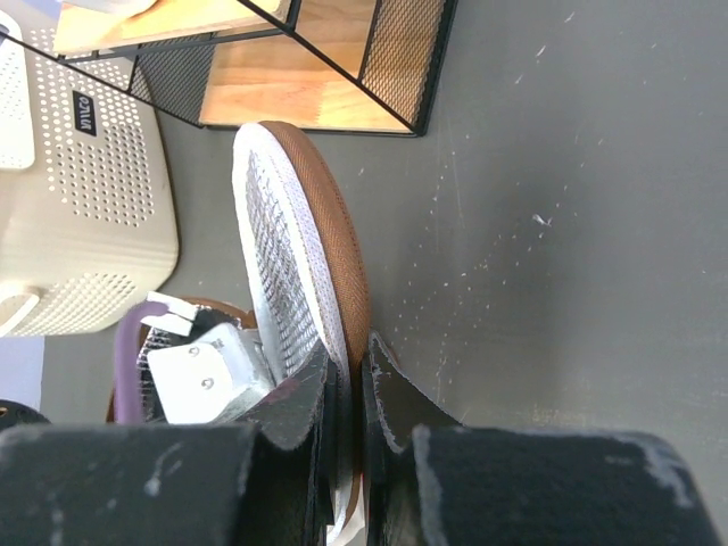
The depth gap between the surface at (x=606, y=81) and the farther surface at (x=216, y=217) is 21.1 cm.
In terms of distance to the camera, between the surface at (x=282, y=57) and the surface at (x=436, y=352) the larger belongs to the surface at (x=282, y=57).
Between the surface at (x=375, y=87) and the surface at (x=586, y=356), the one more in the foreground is the surface at (x=586, y=356).
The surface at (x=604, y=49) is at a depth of 29.4 cm.
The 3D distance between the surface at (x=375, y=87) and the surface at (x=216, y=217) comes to 23.7 cm.
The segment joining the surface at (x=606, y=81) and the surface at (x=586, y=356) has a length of 18.2 cm.
